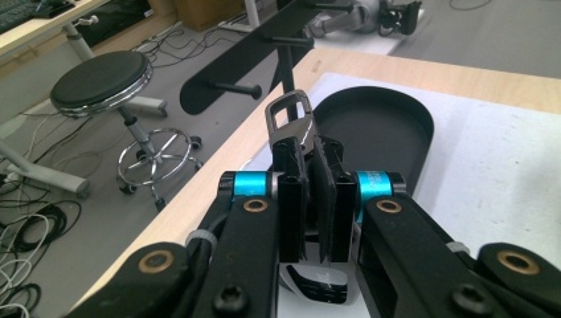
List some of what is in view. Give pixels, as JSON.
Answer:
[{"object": "silver metal clasp", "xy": [289, 117]}]

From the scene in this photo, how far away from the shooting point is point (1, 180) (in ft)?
4.676

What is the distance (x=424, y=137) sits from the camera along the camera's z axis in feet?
1.223

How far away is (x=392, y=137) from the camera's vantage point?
0.382 metres

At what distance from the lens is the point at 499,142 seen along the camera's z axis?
1.155ft

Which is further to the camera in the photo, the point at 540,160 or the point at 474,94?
the point at 474,94

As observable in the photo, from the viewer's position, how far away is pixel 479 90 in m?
0.430

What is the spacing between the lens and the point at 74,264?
1087 mm

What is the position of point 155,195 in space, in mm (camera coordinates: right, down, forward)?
(-518, 150, 1185)

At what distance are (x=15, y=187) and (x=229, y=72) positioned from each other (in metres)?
1.780

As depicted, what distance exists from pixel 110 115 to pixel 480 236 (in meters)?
1.902

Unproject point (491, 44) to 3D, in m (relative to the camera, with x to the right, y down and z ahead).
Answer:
(1.178, -0.641, 1.590)

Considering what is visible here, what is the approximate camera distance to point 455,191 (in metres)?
0.316

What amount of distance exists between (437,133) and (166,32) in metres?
2.481

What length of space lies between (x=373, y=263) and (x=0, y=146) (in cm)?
174.3

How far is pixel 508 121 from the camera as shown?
1.226 feet

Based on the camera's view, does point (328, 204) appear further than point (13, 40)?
No
